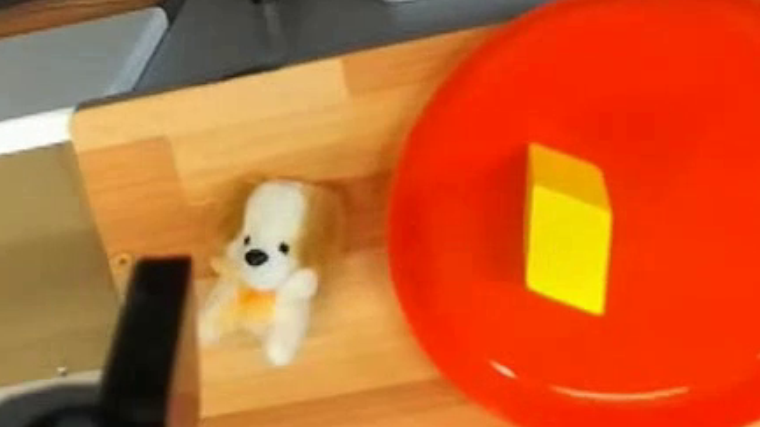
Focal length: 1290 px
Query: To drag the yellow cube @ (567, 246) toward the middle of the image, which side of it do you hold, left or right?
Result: left
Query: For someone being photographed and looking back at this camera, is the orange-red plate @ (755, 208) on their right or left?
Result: left
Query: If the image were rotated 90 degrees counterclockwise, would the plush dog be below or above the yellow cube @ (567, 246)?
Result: below
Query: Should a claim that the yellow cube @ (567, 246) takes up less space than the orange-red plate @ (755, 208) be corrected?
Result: no
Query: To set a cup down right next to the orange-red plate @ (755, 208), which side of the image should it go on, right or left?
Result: right
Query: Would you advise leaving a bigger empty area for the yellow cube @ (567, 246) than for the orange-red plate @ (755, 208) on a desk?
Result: no
